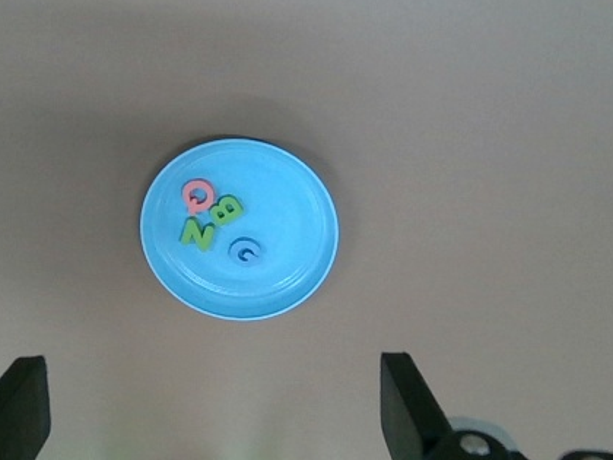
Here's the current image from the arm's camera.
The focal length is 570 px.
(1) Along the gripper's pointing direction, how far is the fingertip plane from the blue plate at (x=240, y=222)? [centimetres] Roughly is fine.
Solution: 41 centimetres
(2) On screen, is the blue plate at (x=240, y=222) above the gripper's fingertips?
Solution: yes
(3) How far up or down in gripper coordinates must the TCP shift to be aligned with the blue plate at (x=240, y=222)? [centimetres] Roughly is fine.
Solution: down 5 centimetres
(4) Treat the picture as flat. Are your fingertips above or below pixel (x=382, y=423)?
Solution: above
